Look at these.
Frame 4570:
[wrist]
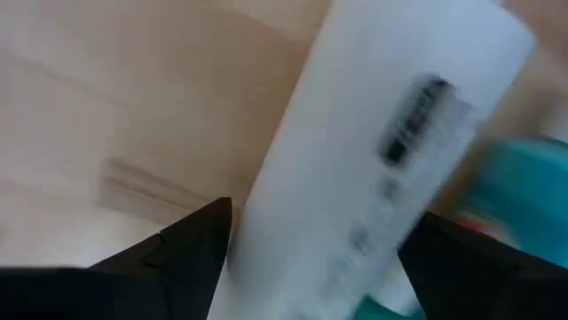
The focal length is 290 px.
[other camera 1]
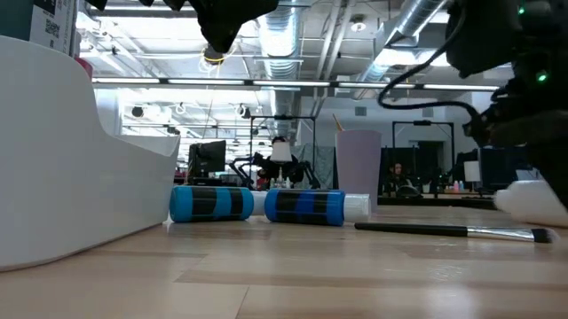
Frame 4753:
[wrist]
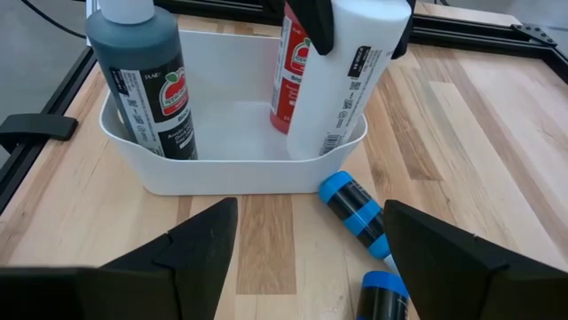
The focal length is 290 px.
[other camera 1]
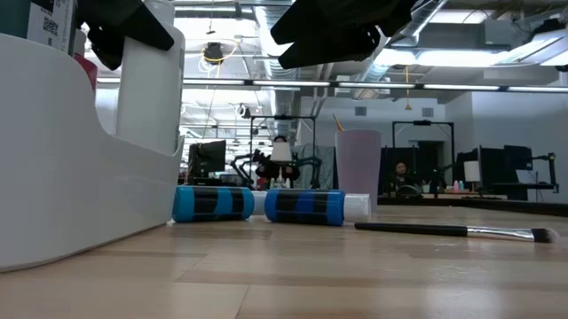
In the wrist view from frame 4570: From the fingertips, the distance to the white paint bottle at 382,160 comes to 4.8 cm.
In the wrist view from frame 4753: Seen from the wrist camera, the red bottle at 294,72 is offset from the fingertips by 0.1 cm left.
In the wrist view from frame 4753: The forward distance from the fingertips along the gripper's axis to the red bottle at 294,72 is 17.4 cm.
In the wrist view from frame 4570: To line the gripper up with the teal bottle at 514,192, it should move 7.2 cm right and 0.9 cm up.
